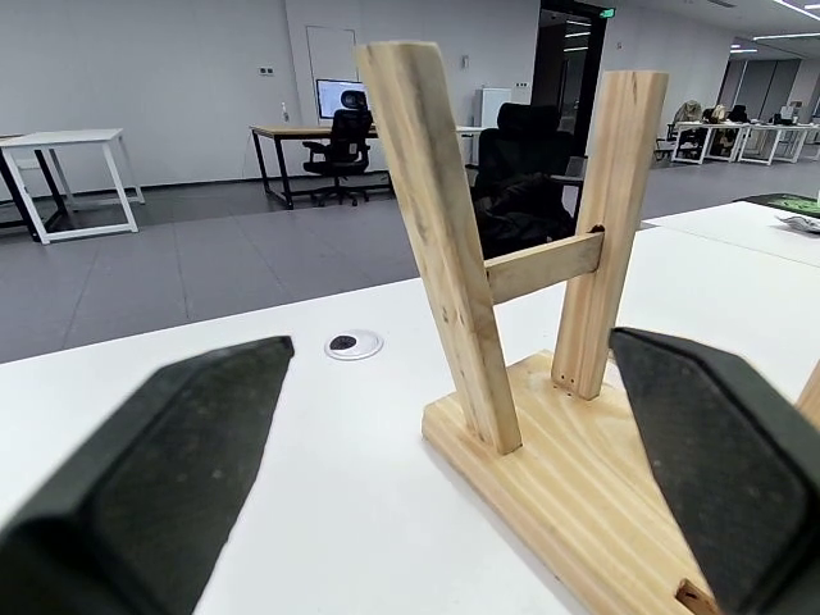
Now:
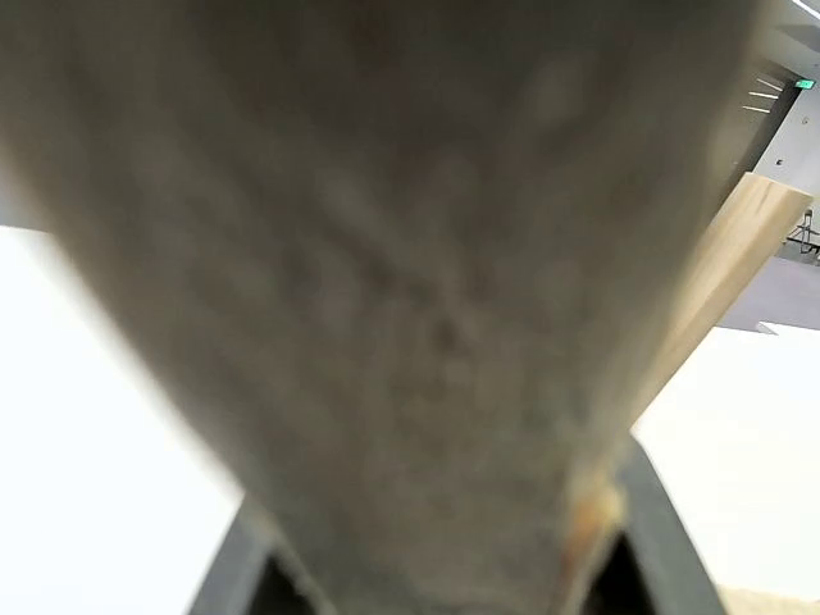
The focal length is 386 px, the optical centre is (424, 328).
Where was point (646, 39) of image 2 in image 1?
out of view
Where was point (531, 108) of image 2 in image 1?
out of view
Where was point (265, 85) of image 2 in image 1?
out of view
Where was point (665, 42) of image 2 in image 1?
out of view
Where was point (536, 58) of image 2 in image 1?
out of view
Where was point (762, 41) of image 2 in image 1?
out of view
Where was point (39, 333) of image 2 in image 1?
out of view
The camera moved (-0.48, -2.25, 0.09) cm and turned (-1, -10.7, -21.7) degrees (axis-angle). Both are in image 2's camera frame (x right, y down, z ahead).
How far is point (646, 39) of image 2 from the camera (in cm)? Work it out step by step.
Same point in image 1: out of view, so can't triangulate
Depth by eye ≈ 3.2 cm
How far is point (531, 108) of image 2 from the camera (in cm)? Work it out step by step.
Same point in image 1: out of view, so can't triangulate
Depth by eye ≈ 3.4 cm
